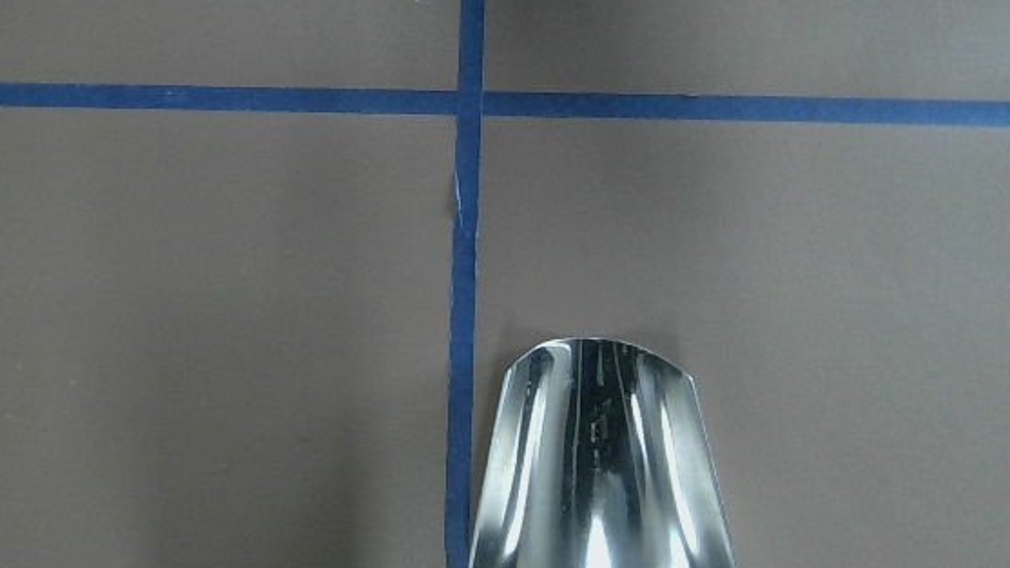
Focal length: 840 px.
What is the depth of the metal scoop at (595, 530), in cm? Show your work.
Real size ~ 9.6 cm
Endpoints: (474, 530), (728, 530)
Size in the image = 728 - 474 = 254 px
Distance from the camera = focal length * real size / size in the image = 840 * 9.6 / 254 = 31.7 cm
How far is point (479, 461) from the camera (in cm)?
33.5
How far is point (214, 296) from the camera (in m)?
0.34
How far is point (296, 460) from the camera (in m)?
0.34
